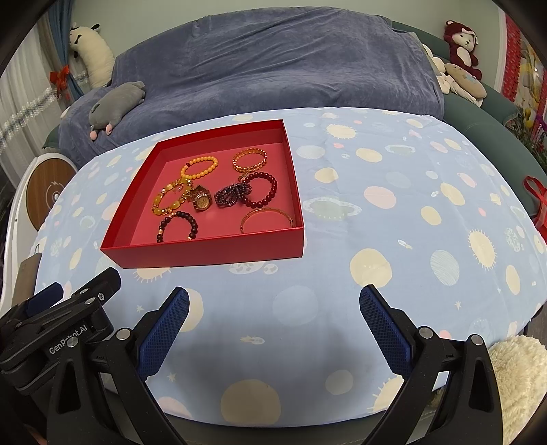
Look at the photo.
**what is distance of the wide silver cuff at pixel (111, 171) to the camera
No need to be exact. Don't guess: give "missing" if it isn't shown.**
missing

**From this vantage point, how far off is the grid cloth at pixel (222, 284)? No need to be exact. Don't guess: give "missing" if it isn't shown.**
missing

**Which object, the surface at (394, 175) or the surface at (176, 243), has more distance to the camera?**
The surface at (394, 175).

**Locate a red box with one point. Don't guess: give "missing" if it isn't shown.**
(212, 252)

